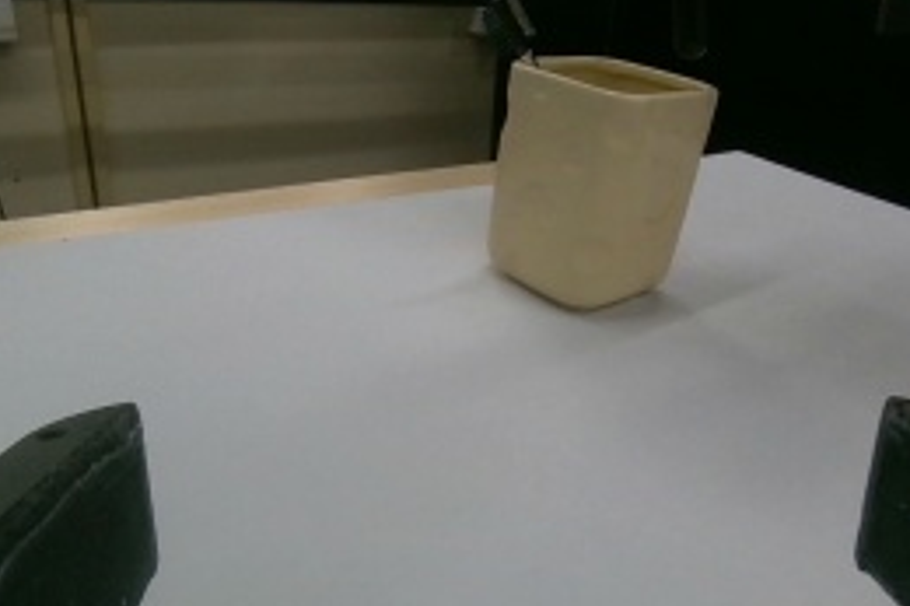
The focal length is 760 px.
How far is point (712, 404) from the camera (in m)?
0.328
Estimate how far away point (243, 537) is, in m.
0.235
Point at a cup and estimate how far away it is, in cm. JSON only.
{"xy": [607, 117], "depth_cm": 33.4}
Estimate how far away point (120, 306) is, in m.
0.349
